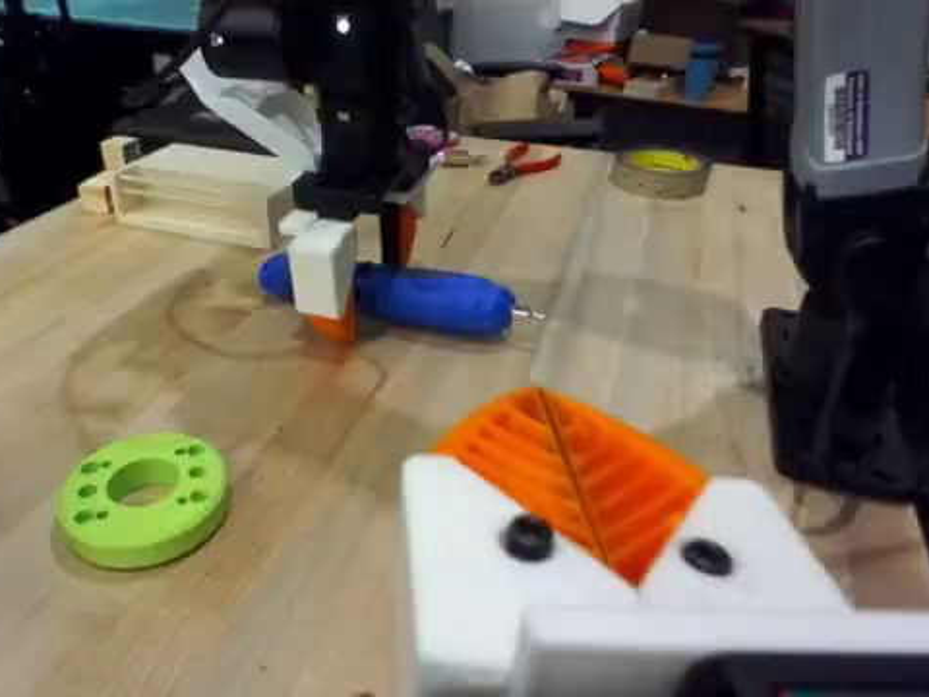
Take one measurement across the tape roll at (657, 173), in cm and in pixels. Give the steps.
True size ≈ 10.1 cm
Edge pixels: (614, 164), (707, 183)
Size in pixels = sqrt((707 - 614)^2 + (183 - 164)^2) = 95 px
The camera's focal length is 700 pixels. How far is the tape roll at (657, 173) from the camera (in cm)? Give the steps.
Distance = focal length * true size / size in pixels = 700 * 10.1 / 95 = 74.4 cm
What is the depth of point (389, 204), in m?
0.490
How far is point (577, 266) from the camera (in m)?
0.637
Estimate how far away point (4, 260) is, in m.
0.657
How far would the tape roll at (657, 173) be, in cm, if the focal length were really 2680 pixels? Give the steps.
Distance = focal length * true size / size in pixels = 2680 * 10.1 / 95 = 284.9 cm
